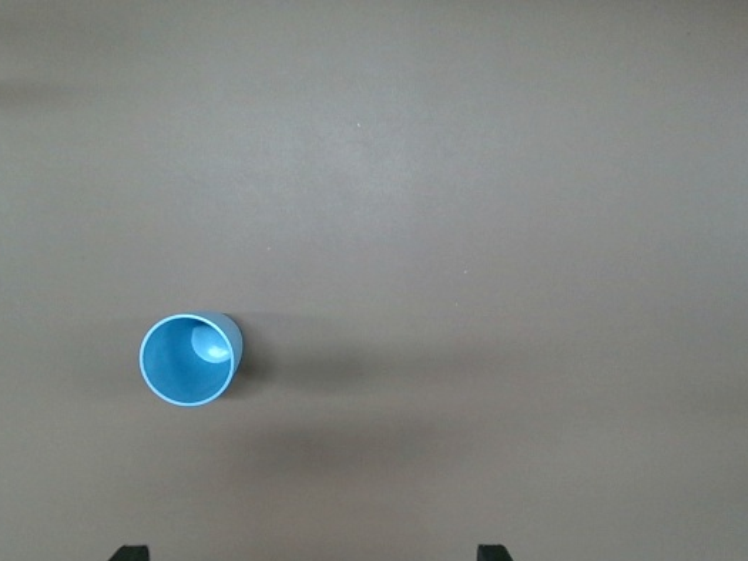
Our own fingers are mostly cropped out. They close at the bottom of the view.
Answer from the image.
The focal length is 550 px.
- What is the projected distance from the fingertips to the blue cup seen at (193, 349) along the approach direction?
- approx. 14.8 inches
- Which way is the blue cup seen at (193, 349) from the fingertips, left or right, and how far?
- 5.6 inches to the left
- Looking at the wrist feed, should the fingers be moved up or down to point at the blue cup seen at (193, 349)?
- up
